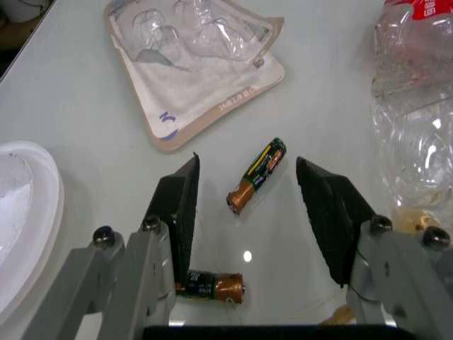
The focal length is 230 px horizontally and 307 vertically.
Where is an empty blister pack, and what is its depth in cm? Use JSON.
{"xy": [195, 67], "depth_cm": 18.1}
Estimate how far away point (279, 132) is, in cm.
14.7
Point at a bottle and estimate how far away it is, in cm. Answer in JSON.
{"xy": [417, 106], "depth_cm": 13.8}
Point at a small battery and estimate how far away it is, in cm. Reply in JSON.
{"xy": [255, 176], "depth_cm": 12.8}
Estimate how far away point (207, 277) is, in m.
0.11
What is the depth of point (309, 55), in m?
0.18
